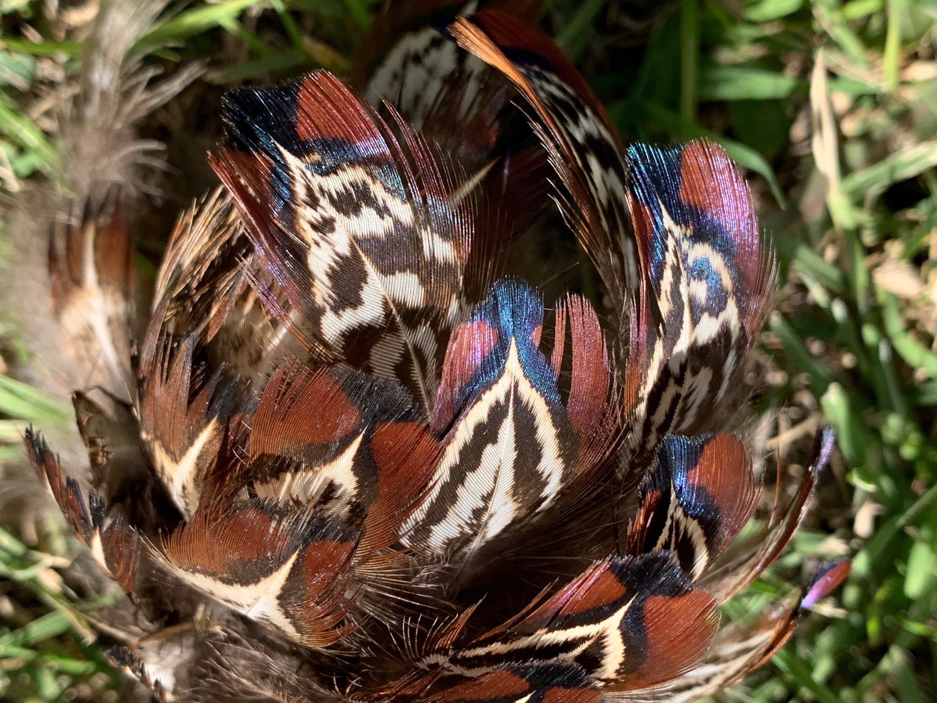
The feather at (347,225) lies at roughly 153 millimetres from the camera.
